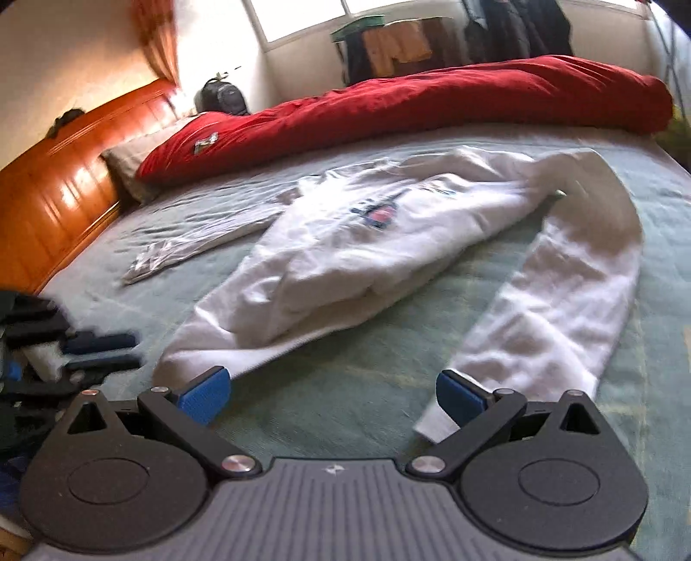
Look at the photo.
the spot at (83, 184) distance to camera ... 42.0 in
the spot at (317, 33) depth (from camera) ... 75.9 in
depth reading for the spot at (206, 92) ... 66.3 in
